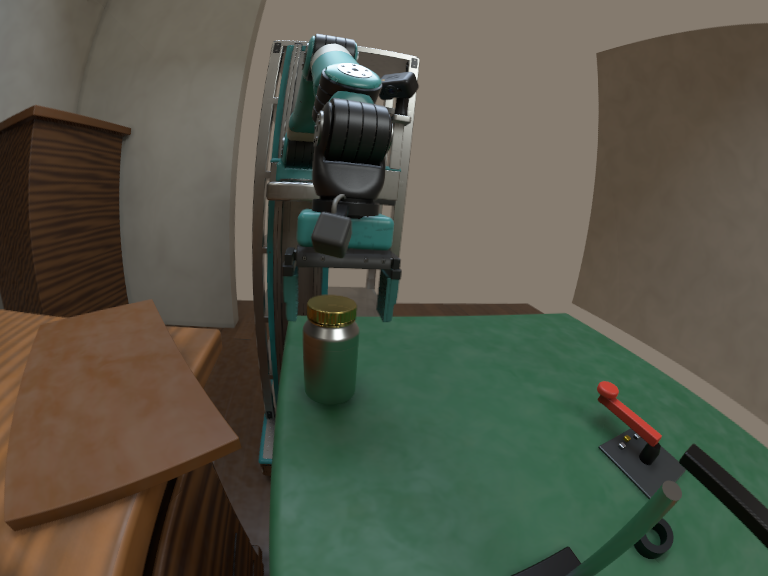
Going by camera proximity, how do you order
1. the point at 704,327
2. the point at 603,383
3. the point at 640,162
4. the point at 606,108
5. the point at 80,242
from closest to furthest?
the point at 603,383 < the point at 80,242 < the point at 704,327 < the point at 640,162 < the point at 606,108

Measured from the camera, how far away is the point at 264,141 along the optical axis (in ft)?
2.80

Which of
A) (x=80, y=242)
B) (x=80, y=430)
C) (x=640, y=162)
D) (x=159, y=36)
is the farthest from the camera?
(x=640, y=162)

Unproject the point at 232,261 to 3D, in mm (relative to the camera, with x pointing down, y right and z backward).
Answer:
(-211, -1204, -2167)

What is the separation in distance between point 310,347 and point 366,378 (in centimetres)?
12.7

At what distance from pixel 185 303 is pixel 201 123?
1.43 metres

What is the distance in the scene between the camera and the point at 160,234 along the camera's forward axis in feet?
6.15

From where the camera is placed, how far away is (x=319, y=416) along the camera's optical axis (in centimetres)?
33.8

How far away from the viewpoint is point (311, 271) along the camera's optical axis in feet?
3.38

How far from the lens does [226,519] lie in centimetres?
41.0

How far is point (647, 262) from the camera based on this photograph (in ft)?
8.57

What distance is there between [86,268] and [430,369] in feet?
7.48

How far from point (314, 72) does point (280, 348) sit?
3.089 feet

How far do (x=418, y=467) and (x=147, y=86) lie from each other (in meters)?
2.86

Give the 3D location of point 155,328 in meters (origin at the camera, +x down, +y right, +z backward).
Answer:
(0.074, -0.417, -0.432)

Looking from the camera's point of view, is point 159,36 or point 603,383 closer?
point 603,383

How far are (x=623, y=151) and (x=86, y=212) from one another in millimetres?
5541

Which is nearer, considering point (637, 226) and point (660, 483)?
point (660, 483)

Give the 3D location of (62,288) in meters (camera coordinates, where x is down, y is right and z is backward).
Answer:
(0.003, -1.965, -1.066)

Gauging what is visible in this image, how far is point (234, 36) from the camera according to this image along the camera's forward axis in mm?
1512

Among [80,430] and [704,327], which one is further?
[704,327]

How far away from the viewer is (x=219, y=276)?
210.0 cm

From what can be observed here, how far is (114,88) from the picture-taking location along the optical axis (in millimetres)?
1343
